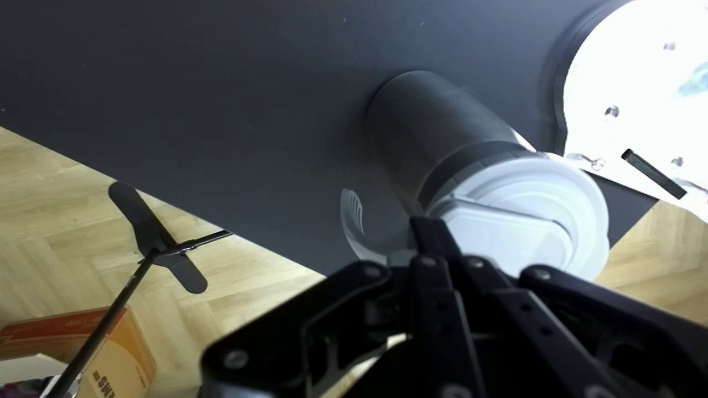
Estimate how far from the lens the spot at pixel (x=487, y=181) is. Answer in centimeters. Looks like 17.9cm.
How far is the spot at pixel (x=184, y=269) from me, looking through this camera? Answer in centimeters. Roughly 130.4cm.
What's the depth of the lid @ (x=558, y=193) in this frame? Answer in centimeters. It's roughly 18.1cm from the lens.
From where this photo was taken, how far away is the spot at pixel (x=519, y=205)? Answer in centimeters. 18.1cm or so.
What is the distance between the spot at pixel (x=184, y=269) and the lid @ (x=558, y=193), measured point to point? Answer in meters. About 1.312m apart.
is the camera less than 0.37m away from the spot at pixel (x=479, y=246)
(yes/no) Yes
